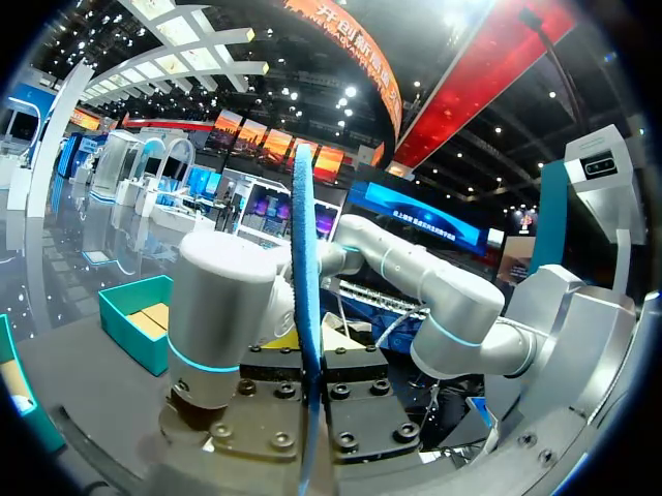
How much deeper does pixel (x=254, y=202) sit in the image than pixel (x=416, y=347)?
My estimate is 5.93 metres.
Estimate, in the real 3D scene, the distance from pixel (x=475, y=203) to pixel (x=163, y=347).
Somewhere around 8.11 metres.
is the camera less than 4.3 metres away from pixel (x=386, y=223)
yes
Could you estimate how far pixel (x=191, y=186) is from the camera?
Estimated at 5.49 metres.
What depth would a depth sensor at the camera report for pixel (x=475, y=203)?
The depth is 6.03 metres.
